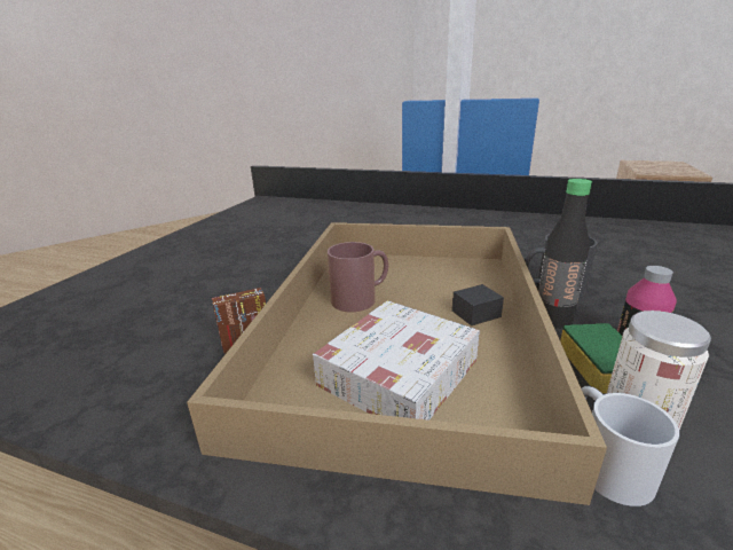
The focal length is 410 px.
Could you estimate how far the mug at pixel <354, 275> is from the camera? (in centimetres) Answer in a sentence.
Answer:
The mug at pixel <354, 275> has a depth from the camera of 68.9 centimetres.
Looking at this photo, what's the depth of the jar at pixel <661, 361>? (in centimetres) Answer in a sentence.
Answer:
From the lens, the jar at pixel <661, 361> is about 38.5 centimetres away.
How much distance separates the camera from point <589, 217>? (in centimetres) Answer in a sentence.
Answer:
From the lens, point <589, 217> is about 117.4 centimetres away.
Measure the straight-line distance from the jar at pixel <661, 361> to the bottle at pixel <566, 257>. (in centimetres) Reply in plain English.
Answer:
Straight-line distance, the jar at pixel <661, 361> to the bottle at pixel <566, 257>: 24.8 centimetres.
